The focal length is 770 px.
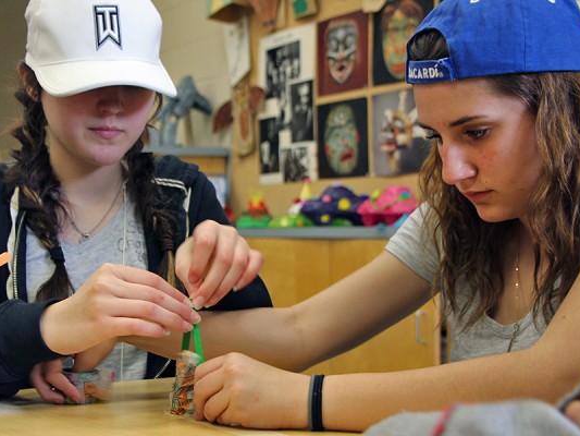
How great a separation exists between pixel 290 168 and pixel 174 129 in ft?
2.74

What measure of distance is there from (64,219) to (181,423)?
57 cm

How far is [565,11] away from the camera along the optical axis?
104cm

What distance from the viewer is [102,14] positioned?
125 centimetres

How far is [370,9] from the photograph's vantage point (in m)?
3.08

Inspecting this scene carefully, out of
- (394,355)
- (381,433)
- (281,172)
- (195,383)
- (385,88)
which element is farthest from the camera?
(281,172)

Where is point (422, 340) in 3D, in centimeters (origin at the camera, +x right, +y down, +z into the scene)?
(42, 39, 242)

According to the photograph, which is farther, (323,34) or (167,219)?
(323,34)

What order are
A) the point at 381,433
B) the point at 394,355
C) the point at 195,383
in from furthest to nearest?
the point at 394,355 → the point at 195,383 → the point at 381,433

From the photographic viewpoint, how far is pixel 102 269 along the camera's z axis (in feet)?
3.15

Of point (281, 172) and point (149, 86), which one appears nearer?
point (149, 86)

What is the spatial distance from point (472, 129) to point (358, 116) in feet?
7.08

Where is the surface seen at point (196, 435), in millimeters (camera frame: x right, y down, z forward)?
(-104, 241, 853)

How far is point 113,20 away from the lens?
1.26 metres

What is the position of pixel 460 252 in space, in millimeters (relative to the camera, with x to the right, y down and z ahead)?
(275, 55, 1239)

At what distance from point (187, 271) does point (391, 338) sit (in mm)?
1579

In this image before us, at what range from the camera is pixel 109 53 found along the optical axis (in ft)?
4.10

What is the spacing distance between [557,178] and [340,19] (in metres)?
2.36

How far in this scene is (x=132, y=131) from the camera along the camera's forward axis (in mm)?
1290

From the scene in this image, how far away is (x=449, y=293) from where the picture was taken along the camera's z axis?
1.25 m

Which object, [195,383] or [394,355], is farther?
[394,355]

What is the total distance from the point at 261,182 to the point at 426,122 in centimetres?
270

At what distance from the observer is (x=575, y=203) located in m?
1.05
